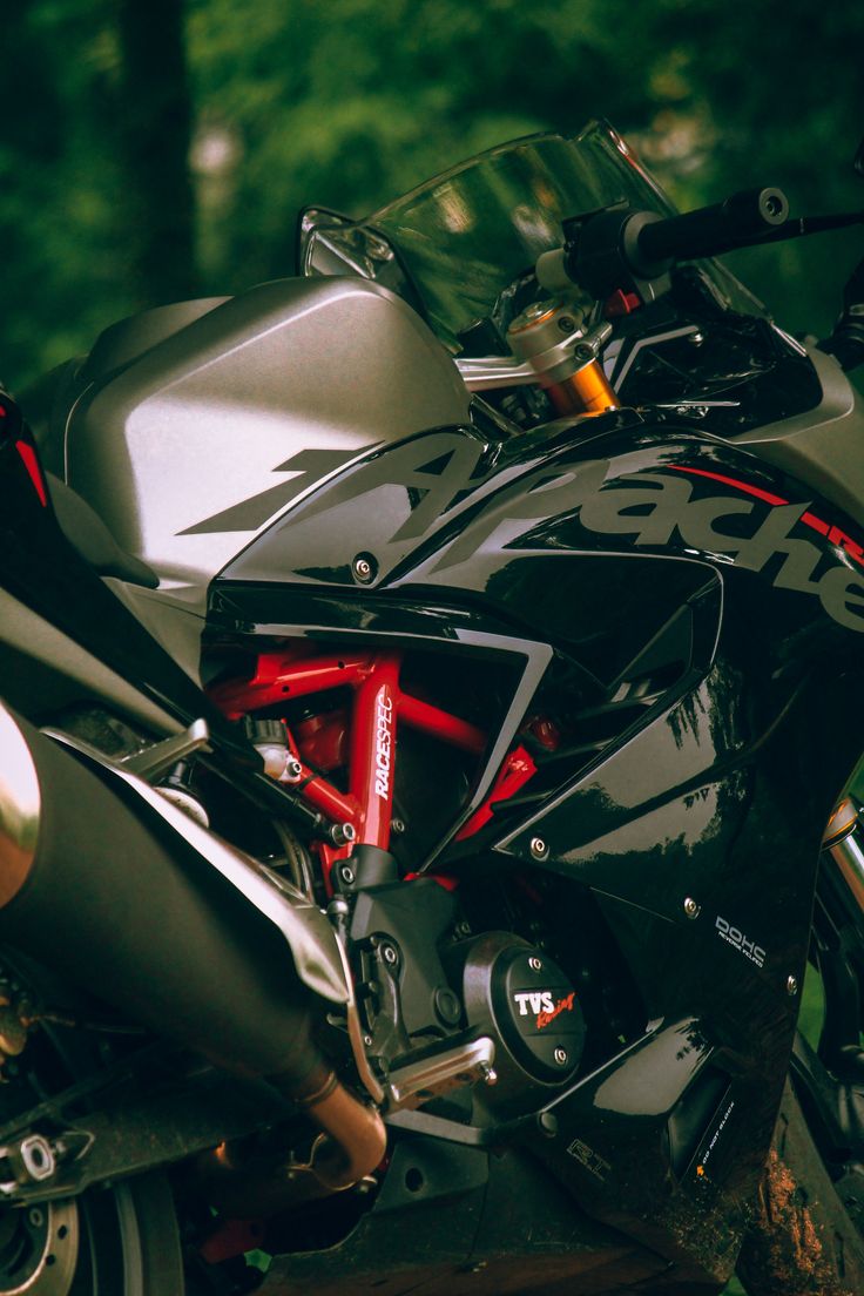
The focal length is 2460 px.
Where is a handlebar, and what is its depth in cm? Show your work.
Position in the image: (665, 237)
Edge pixels: (538, 269), (787, 209)
Apparent size = √((787 − 538)² + (269 − 209)²) = 256 px
True size ≈ 22.0 cm
Depth = focal length × true size ÷ apparent size = 2460 × 22.0 ÷ 256 = 211.4 cm
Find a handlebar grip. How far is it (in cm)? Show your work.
Position in the image: (709, 228)
Edge pixels: (628, 252), (788, 202)
Apparent size = √((788 − 628)² + (252 − 202)²) = 168 px
True size ≈ 14.2 cm
Depth = focal length × true size ÷ apparent size = 2460 × 14.2 ÷ 168 = 207.9 cm
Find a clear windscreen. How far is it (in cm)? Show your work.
Position in the image: (484, 223)
Edge pixels: (304, 270), (647, 173)
Apparent size = √((647 − 304)² + (270 − 173)²) = 356 px
True size ≈ 33.1 cm
Depth = focal length × true size ÷ apparent size = 2460 × 33.1 ÷ 356 = 228.7 cm
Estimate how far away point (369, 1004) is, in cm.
172.5
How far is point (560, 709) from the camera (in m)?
2.02
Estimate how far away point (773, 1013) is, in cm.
203.3
